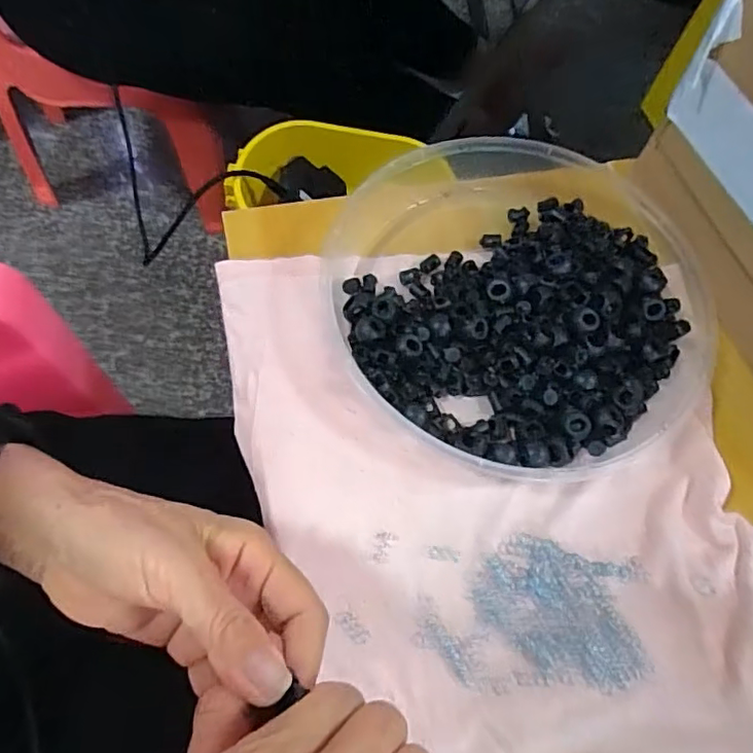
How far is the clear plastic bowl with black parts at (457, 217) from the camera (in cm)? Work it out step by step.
Edge pixels: (344, 207), (713, 366)
Real size ≈ 25.7 cm
Size in the image = sqrt((713 - 344)^2 + (366 - 207)^2) = 402 px
Focal length ≈ 580 px
Distance from the camera = focal length * real size / size in the image = 580 * 25.7 / 402 = 37.1 cm
